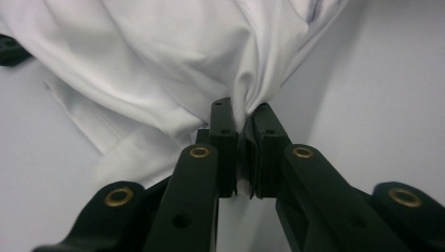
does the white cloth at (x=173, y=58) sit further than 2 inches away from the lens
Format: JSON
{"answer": true}

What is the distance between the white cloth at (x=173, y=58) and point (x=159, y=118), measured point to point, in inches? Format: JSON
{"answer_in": 1.3}

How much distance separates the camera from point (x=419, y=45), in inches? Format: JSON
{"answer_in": 5.7}

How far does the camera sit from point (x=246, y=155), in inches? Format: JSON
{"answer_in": 3.9}

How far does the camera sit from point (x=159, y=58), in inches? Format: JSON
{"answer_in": 4.1}

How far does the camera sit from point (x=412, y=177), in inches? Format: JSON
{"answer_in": 4.2}

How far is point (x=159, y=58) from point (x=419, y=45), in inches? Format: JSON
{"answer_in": 6.3}

